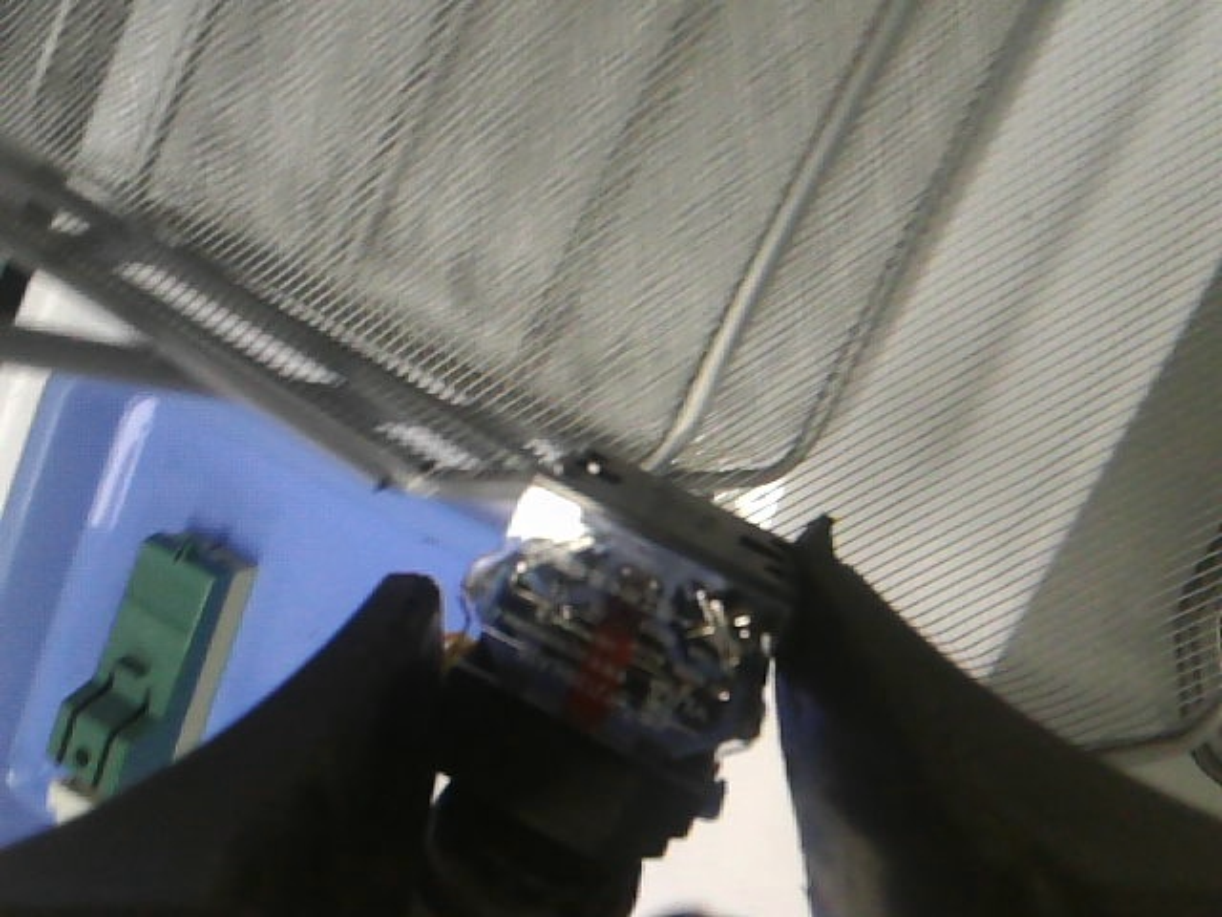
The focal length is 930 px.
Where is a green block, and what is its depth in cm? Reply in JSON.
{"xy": [138, 715], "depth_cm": 41.0}
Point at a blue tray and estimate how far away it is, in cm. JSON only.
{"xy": [125, 463], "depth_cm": 45.8}
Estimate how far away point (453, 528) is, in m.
0.37
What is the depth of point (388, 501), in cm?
38.0
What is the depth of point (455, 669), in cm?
11.1
